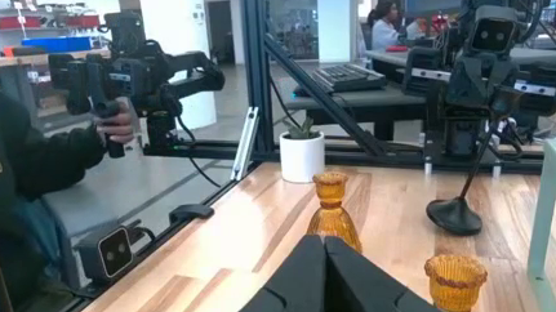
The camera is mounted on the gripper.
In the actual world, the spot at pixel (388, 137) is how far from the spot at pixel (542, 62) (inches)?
21.3 in.
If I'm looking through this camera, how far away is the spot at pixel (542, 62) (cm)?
52.4 cm.
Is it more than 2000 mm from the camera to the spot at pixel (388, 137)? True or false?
False.
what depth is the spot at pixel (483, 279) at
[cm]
26.2 cm.
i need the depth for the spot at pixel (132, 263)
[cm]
46.5 cm.
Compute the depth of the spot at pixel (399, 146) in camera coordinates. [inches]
31.1 in.
